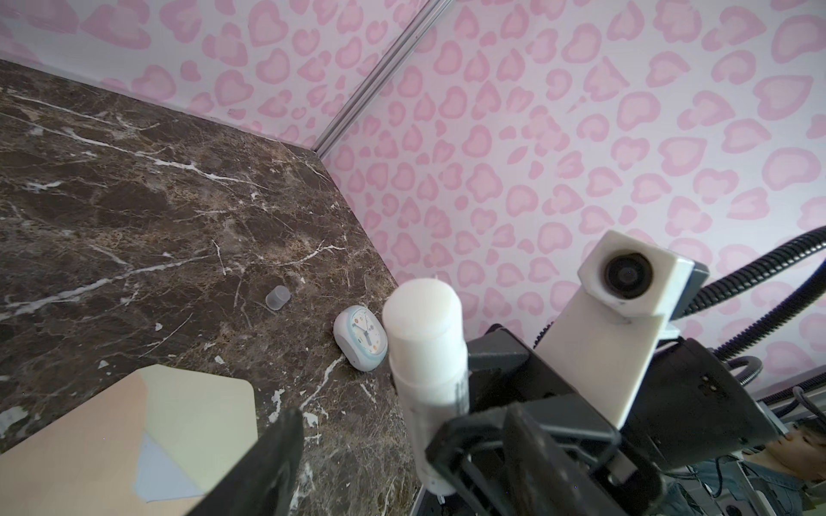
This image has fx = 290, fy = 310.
* **the white glue stick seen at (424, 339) offset from gripper (L/R):** Right: 0.3 inches.
* **gripper tip distance to the small white clock:** 15.3 inches.
* **end effector line-up move for the letter:** Left: 7.9 inches / down: 6.9 inches.
* **side shift to align with the peach envelope:** Left: 9.5 inches.
